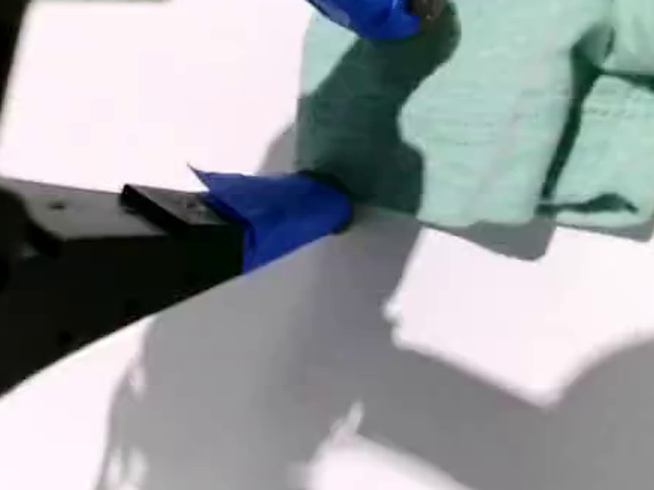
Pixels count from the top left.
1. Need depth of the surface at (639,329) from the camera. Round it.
I'd say 8 cm.
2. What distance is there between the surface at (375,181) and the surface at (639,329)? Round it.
I get 5 cm.
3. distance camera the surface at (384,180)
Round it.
About 11 cm from the camera.
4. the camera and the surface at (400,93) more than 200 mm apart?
no
